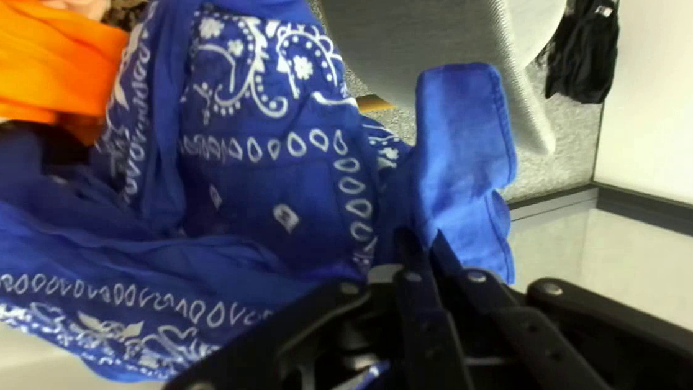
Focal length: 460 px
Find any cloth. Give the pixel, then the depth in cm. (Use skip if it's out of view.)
(x=236, y=200), 18 centimeters
